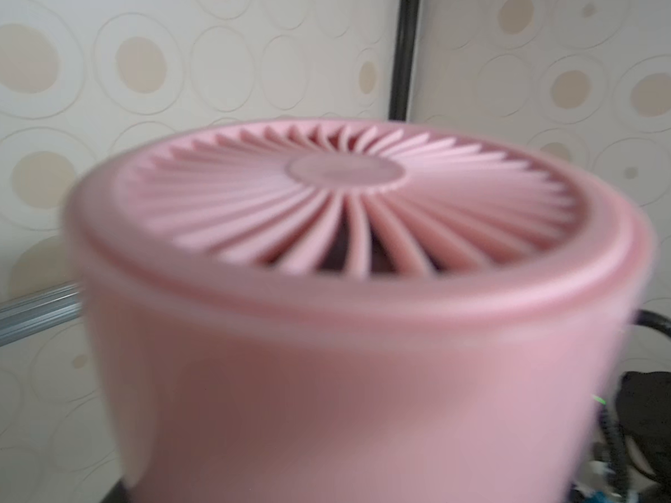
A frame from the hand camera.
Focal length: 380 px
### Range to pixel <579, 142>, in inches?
It's 25.2 in away.

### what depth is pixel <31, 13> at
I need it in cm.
Approximately 33.5 cm.

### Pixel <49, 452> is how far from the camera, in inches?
Roughly 19.4 in from the viewpoint.

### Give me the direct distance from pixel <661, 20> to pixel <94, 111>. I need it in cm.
I'd say 77.3 cm.

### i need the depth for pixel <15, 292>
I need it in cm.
40.4 cm, roughly.

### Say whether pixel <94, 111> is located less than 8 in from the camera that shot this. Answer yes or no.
no

